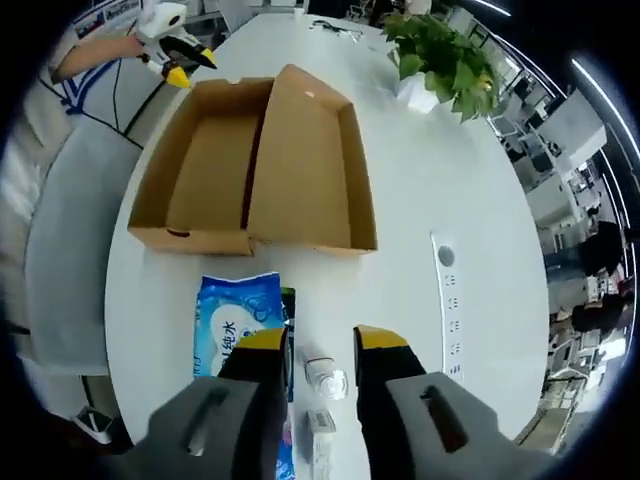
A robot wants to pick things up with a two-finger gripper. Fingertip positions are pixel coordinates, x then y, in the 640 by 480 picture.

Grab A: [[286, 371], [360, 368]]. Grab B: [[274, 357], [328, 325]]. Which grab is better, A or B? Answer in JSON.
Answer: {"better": "A", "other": "misses"}

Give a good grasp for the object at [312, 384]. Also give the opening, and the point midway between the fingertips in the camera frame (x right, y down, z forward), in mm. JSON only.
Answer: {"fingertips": [[296, 376], [350, 371]], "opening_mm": 50, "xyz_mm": [3, 125, 161]}

